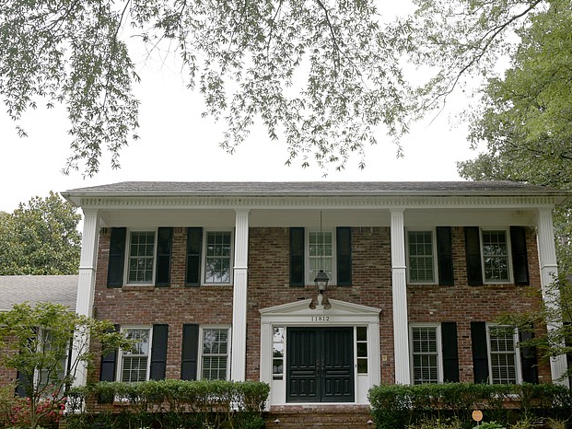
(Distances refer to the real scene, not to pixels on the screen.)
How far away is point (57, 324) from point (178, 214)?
452 centimetres

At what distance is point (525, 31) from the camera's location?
14.3m

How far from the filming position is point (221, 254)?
18.7 meters

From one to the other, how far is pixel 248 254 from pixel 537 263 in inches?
310

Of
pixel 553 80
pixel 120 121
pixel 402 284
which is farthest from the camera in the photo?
pixel 402 284

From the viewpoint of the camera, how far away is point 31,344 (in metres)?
15.0

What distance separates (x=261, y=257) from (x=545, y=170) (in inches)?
408

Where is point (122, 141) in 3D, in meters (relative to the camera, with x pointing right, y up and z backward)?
(-2.01, 0.90, -8.52)

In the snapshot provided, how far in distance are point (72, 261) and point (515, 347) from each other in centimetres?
2310

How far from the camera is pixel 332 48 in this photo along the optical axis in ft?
28.6

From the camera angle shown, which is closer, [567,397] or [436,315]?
[567,397]

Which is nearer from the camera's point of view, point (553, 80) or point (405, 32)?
point (405, 32)

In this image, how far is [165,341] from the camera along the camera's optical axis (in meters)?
17.9

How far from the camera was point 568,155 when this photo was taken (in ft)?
72.1

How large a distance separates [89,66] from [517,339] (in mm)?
13533

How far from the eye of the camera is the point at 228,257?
61.3 feet

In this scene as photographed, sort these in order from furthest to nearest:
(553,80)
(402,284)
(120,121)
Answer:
(402,284), (553,80), (120,121)

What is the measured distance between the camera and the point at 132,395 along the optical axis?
15286mm

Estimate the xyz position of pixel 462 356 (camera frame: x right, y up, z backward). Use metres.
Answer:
(4.64, -3.73, -17.45)

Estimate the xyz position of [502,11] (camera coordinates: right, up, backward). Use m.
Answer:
(4.34, 4.07, -13.29)

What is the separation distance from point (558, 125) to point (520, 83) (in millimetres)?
1602

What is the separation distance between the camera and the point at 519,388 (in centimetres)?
1479
